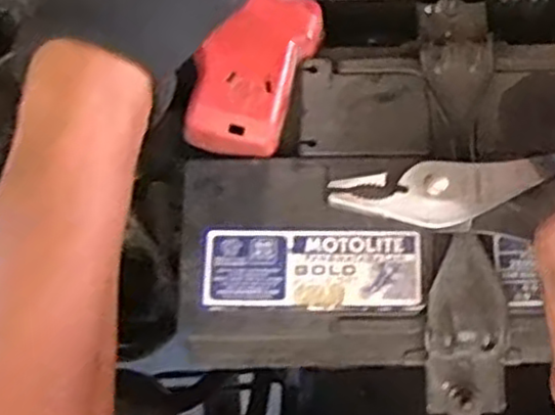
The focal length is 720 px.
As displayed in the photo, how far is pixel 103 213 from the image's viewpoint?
10.80 inches

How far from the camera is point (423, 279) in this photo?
1.150ft

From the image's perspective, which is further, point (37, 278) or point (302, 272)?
point (302, 272)

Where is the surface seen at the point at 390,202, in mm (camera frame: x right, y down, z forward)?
(51, -2, 321)

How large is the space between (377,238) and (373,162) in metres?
0.039

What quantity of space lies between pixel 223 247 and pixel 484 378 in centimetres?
14.5

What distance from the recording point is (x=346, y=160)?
366mm

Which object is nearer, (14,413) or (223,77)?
(14,413)

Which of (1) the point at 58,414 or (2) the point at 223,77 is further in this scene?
(2) the point at 223,77

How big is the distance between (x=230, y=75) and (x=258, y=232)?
79mm

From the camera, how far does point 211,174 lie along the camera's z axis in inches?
14.72

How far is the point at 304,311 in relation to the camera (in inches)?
14.05

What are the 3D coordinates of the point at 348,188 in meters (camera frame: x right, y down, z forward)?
(0.032, -0.009, 0.323)

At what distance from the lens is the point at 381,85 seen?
0.368m

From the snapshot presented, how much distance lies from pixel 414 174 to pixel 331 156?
5.8 centimetres

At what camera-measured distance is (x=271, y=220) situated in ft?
1.203

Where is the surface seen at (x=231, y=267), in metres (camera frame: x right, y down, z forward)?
(-0.021, 0.029, 0.367)

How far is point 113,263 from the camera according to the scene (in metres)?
0.274

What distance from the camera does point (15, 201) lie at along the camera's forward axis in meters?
0.266

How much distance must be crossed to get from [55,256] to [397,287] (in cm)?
15.9

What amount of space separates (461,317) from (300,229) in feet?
0.294
